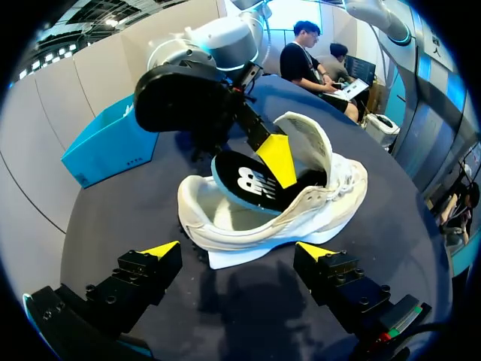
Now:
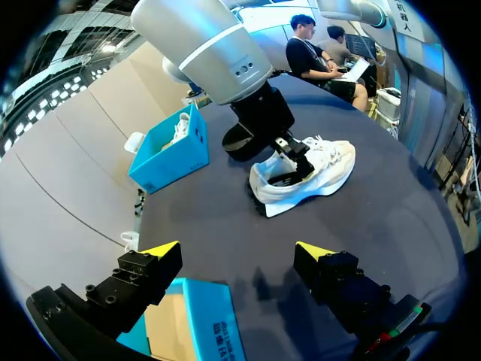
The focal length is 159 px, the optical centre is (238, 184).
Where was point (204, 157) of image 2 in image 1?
[147, 152]
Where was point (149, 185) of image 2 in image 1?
[82, 177]
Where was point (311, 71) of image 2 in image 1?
[303, 80]
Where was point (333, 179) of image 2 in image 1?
[334, 221]
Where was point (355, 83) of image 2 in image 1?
[347, 102]
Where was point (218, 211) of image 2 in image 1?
[142, 237]
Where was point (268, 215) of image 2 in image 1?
[213, 266]
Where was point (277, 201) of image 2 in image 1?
[230, 251]
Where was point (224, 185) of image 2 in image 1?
[158, 197]
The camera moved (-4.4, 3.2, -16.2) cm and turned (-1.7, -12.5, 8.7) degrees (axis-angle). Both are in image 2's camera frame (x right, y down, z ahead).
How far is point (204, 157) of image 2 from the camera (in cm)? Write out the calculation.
Same point in image 1: (147, 152)
Lens distortion: too large to triangulate
Estimated depth: about 54.8 cm
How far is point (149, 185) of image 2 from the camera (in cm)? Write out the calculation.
Same point in image 1: (82, 177)
Lens distortion: too large to triangulate
Estimated depth: about 57.1 cm
